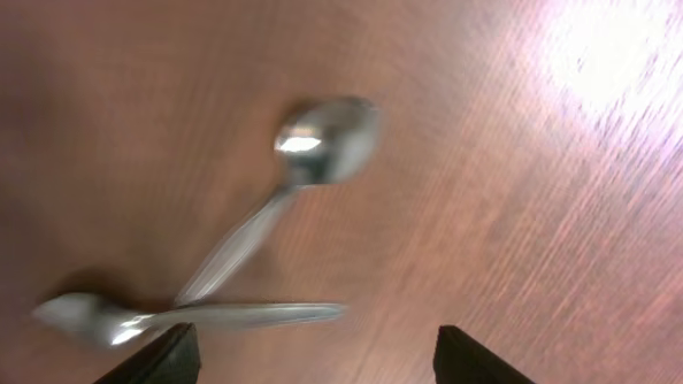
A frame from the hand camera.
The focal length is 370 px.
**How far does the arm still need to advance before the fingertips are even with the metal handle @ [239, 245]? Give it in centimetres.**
Along where the gripper points, the separation between its tips and the metal handle @ [239, 245] is 6.1 cm.

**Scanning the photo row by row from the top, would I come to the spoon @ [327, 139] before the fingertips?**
Yes.

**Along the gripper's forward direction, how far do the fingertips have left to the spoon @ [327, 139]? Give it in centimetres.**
Looking down the gripper's axis, the fingertips are behind the spoon @ [327, 139] by 6.5 cm.

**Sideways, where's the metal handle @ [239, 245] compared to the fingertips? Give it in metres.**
Compared with the fingertips, the metal handle @ [239, 245] sits off to the side by 0.030 m left.

